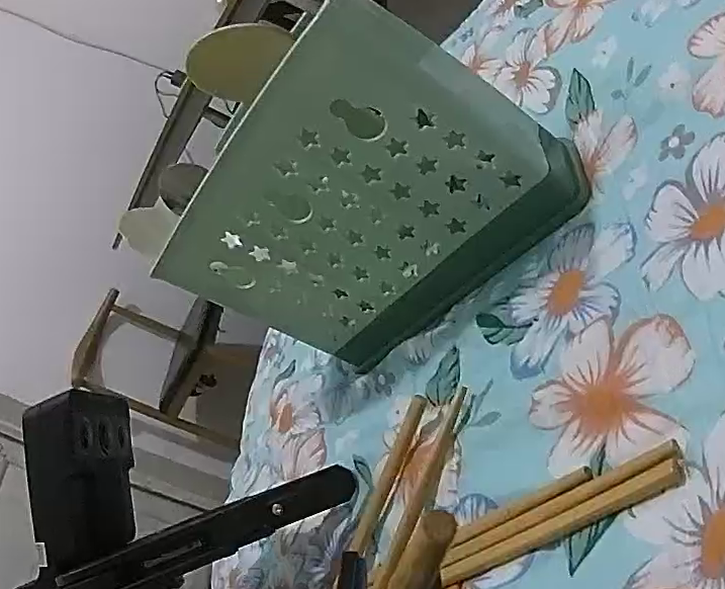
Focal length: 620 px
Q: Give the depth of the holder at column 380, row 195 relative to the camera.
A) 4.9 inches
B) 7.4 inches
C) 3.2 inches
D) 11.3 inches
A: D)
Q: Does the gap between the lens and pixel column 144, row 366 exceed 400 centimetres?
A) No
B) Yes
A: A)
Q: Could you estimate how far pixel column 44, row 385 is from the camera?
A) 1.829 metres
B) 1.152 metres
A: A)
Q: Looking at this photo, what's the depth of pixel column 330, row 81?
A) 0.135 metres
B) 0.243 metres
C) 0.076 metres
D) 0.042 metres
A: B)
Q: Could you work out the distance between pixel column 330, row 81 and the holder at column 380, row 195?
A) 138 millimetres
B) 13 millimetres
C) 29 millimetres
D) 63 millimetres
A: D)
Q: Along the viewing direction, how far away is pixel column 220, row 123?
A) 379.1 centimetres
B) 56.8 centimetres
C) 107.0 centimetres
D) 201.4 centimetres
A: D)
